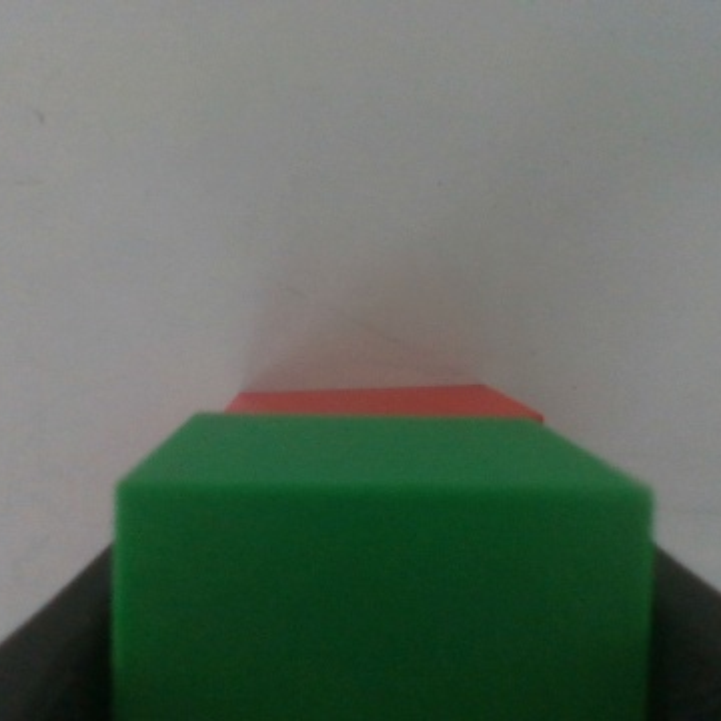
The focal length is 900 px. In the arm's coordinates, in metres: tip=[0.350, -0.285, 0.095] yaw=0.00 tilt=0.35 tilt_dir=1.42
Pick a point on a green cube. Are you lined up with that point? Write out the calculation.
Green cube: pixel (381, 569)
Where the gripper would land: (390, 582)
Offset right in the picture ≈ -0.003 m
Offset up in the picture ≈ 0.012 m
Picture right, in the arm's axes = (cos(yaw), sin(yaw)) = (cos(0.00), sin(0.00)) = (1.000, 0.000)
Picture up, in the arm's axes = (-sin(yaw), cos(yaw)) = (0.000, 1.000)
Move = offset right × picture right + offset up × picture up = -0.003 × (1.000, 0.000) + 0.012 × (0.000, 1.000) = (-0.003, 0.012) m
Goal = tip + move = (0.350, -0.285) + (-0.003, 0.012) = (0.347, -0.273) m
Length of the move = √((-0.003)² + 0.012²) = 0.012 m
Lined up (within 0.02 m)? 0.012 < 0.02, so yes
